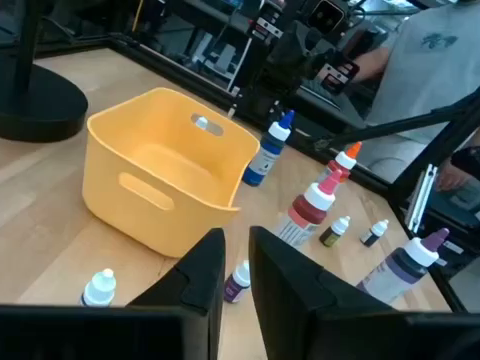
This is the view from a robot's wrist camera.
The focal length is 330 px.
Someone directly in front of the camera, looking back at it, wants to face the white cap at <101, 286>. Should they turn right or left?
right

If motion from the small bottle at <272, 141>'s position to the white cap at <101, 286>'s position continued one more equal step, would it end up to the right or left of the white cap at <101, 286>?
left

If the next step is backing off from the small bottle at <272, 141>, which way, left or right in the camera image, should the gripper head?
left

